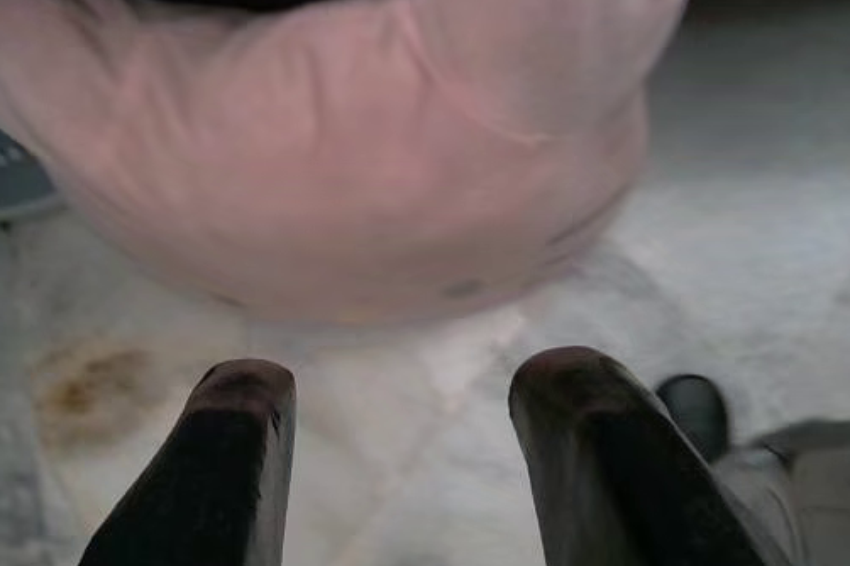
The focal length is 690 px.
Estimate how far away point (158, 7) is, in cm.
37.2
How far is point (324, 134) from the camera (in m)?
0.358
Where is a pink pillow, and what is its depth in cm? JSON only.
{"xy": [322, 124], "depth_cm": 35.5}
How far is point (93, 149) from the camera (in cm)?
38.2
